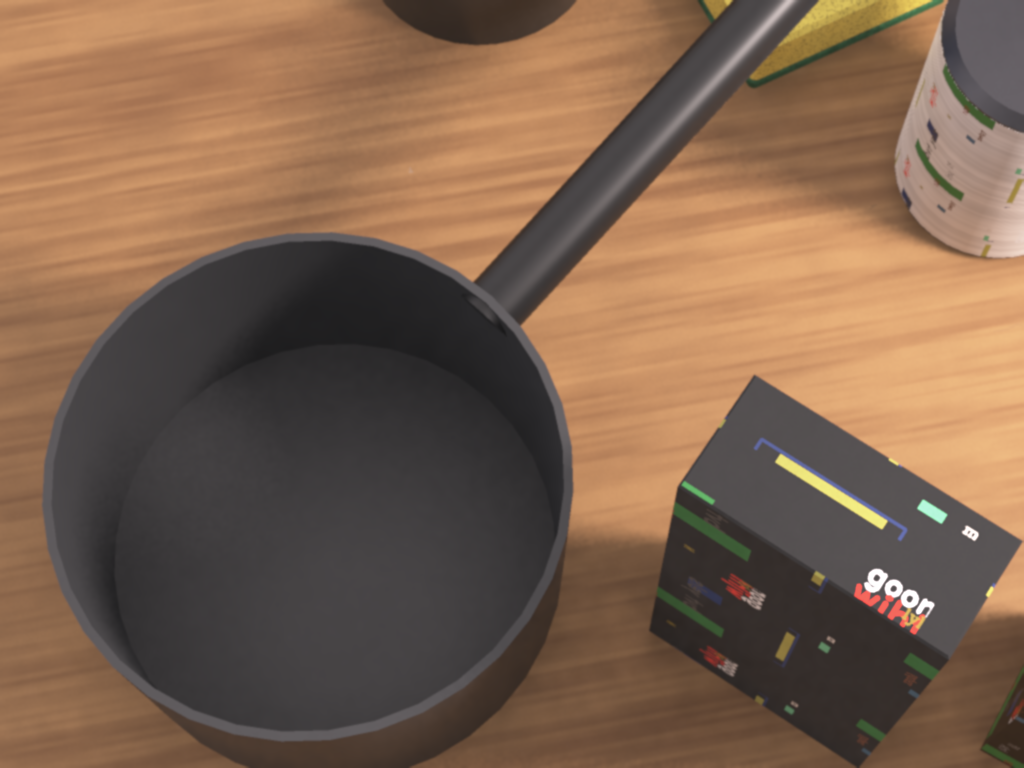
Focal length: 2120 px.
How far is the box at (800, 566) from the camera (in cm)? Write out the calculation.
Physical span: about 8.6 cm
Endpoints: (677, 490), (948, 659)
Apparent span = sqrt((948 - 677)^2 + (659 - 490)^2) = 319 px
Depth = focal length * physical span / apparent span = 2120 * 8.6 / 319 = 57.2 cm
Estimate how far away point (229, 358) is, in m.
0.776
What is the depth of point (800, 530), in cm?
58.3
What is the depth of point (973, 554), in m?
0.580
